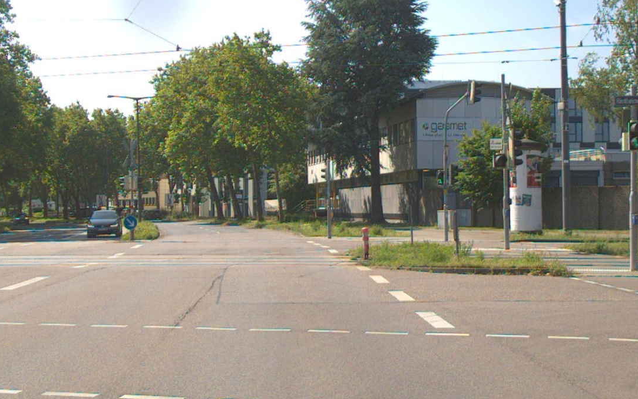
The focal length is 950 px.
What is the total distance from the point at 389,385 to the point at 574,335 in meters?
3.73

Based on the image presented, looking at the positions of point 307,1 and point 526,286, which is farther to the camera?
point 307,1

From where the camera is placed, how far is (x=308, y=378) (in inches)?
331

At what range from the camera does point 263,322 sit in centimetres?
1222

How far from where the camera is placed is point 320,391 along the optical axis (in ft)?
25.5

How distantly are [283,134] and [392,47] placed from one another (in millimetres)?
9339

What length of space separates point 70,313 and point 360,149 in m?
53.3

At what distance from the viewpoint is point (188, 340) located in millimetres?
10645

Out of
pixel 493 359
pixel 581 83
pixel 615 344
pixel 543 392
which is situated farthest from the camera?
pixel 581 83

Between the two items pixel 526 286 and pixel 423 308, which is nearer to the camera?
pixel 423 308

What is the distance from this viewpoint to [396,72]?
6467cm

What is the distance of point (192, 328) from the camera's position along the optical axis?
11.5 m

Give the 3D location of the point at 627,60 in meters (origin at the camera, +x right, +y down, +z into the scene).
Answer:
(15.65, -6.74, 48.17)

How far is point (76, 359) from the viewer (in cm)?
936

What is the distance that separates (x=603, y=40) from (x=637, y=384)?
137 ft

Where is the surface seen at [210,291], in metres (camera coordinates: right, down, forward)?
(-1.88, 1.52, 16.53)

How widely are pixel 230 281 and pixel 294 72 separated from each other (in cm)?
5100

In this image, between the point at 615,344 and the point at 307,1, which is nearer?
the point at 615,344

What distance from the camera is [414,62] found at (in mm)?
64474

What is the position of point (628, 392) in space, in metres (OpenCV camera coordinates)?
(2.51, 1.49, 7.71)

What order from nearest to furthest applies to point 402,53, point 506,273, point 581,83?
point 506,273 → point 581,83 → point 402,53

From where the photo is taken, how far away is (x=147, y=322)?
12327 millimetres

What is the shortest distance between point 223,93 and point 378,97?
414 inches
